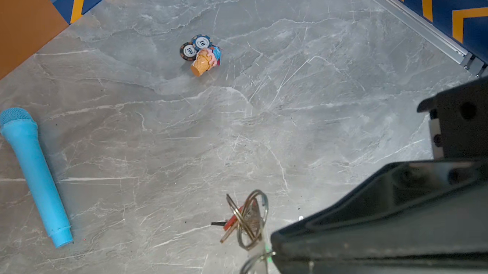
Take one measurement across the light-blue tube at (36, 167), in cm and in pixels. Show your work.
True span ≈ 23.2 cm
Opposite edges: (9, 108), (71, 242)
Span in pixels = √((71 − 9)² + (242 − 108)²) = 148 px
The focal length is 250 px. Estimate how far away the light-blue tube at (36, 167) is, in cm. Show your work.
Depth = focal length × true span / span in pixels = 250 × 23.2 / 148 = 39.2 cm
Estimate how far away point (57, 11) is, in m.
0.474
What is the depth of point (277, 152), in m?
0.460
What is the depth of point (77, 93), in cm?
47.1
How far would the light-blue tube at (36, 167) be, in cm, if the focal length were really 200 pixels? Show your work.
Depth = focal length × true span / span in pixels = 200 × 23.2 / 148 = 31.4 cm
